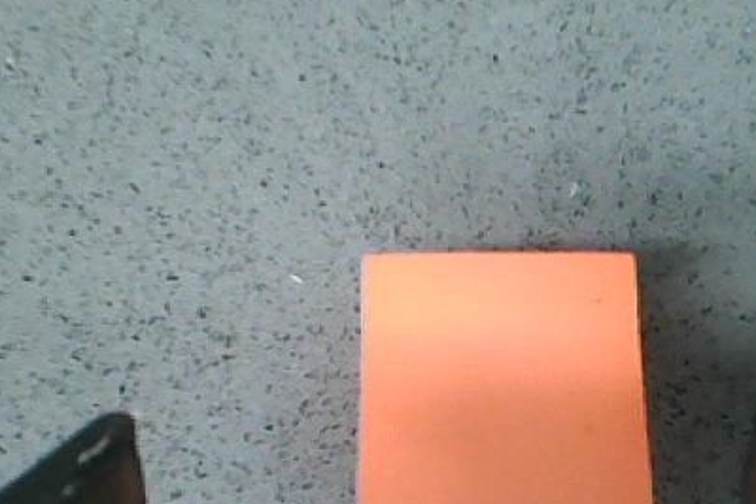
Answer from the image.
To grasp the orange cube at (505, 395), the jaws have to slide right.
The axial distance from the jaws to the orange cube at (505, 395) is 7 cm.
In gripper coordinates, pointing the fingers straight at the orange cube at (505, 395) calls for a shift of 1 cm to the right and 3 cm down.
